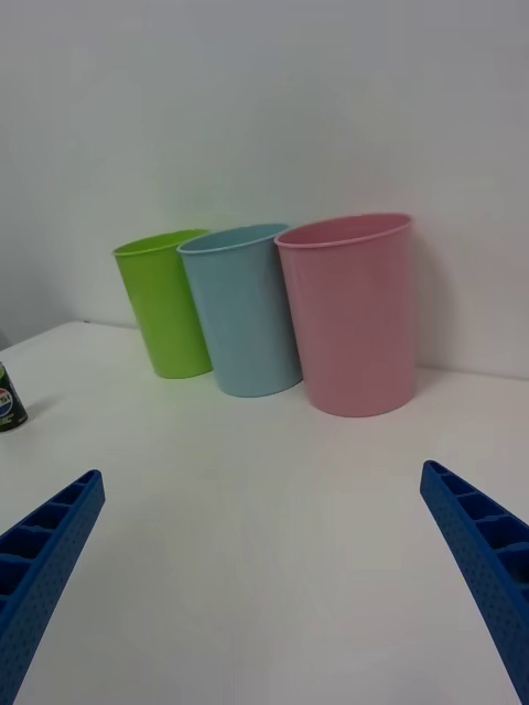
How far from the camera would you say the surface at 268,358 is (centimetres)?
That's 59.4 cm.

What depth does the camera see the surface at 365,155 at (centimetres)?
50.3 cm.

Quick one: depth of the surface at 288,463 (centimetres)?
That's 48.3 cm.

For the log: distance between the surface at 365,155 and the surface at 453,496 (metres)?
The distance is about 0.469 m.

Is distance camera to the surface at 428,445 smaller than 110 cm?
Yes

